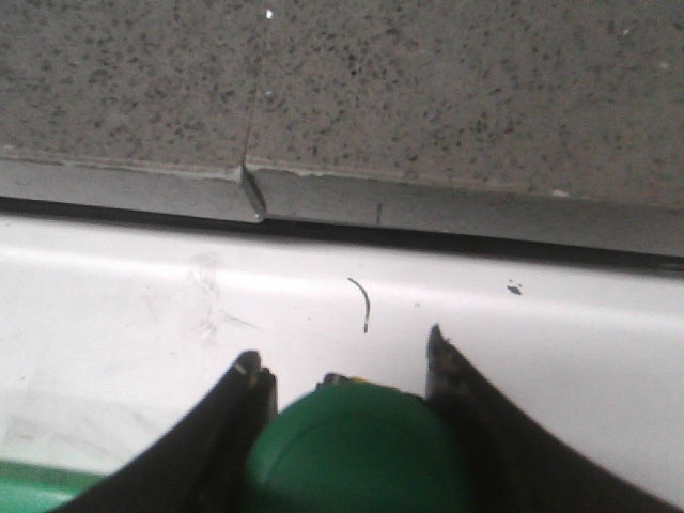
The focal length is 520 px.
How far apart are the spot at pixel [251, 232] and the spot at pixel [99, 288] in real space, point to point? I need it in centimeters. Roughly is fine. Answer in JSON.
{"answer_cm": 8}
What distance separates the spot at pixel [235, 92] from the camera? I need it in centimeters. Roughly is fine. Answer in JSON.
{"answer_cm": 18}
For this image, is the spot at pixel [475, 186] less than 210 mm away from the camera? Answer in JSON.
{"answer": true}
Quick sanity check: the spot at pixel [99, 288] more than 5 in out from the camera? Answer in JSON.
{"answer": true}
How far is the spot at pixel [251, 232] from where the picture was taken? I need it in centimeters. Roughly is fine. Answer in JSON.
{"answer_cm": 26}
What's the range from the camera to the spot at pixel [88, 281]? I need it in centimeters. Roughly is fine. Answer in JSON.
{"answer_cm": 26}
